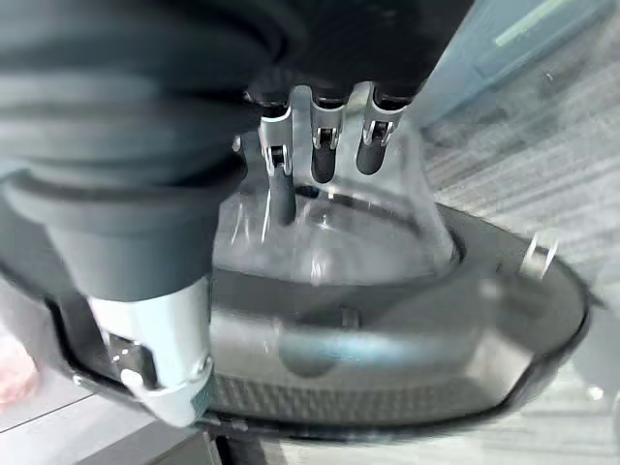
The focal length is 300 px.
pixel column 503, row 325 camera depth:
0.17 metres
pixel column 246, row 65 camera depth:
0.06 metres
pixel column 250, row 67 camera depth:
0.06 metres
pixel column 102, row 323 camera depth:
0.07 metres
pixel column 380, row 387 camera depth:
0.15 metres
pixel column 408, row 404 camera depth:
0.14 metres
